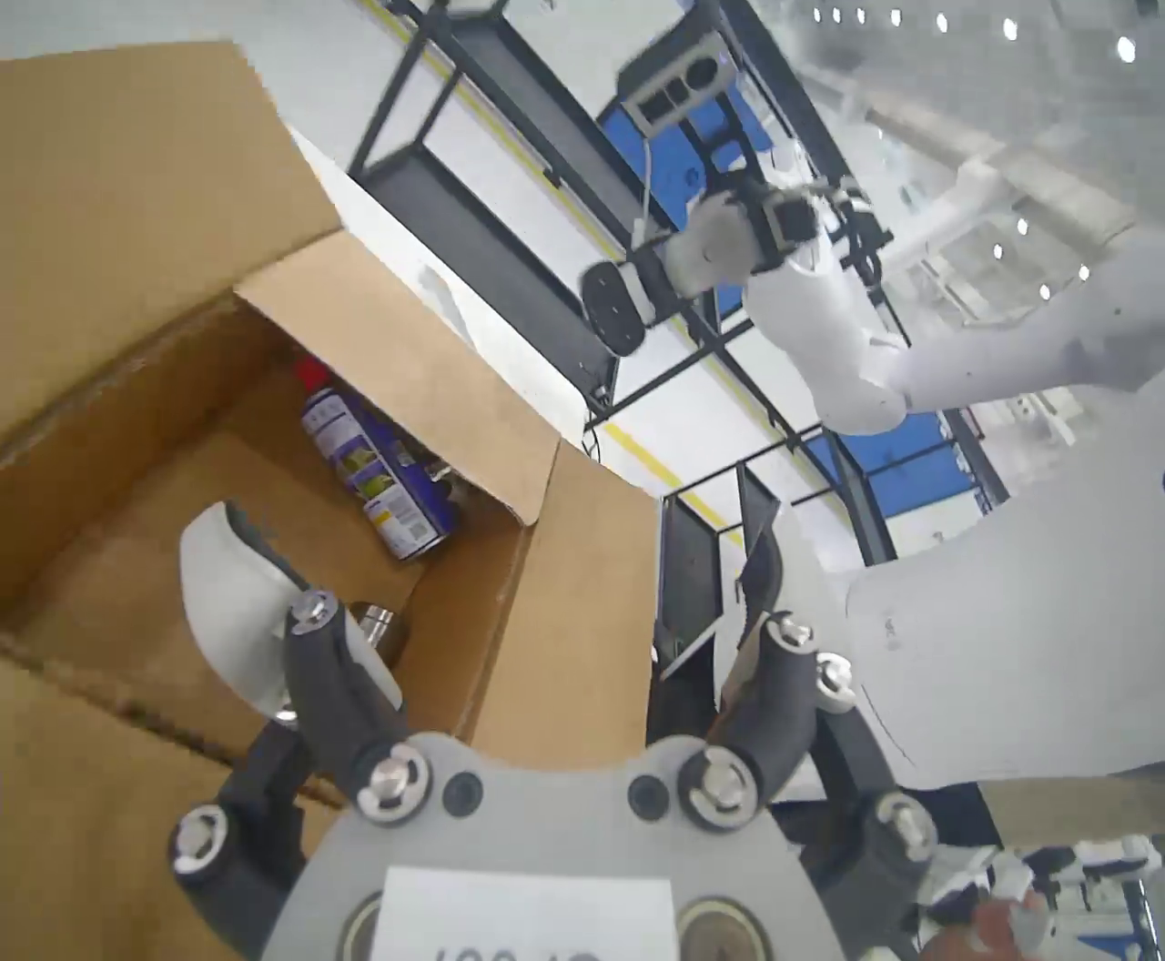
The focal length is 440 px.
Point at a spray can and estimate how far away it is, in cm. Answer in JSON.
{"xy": [406, 505], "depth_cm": 36.4}
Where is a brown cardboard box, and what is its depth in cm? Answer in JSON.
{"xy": [176, 251], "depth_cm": 20.3}
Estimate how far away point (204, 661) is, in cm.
27.5
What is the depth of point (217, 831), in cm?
6.3
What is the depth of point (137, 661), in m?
0.250
